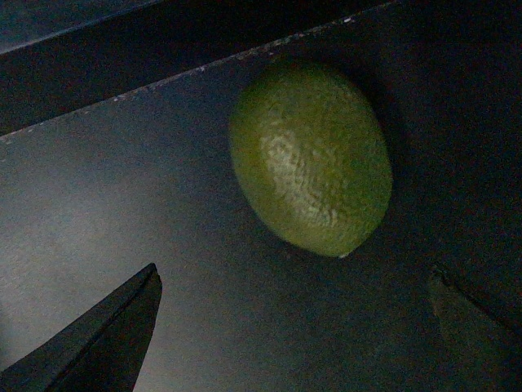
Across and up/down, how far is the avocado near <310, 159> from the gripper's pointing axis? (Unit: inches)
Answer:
Move the gripper 0.4in to the right and 1.0in up.
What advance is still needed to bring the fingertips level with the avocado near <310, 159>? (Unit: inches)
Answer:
1.2in or so.
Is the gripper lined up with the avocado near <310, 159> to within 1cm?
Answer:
no
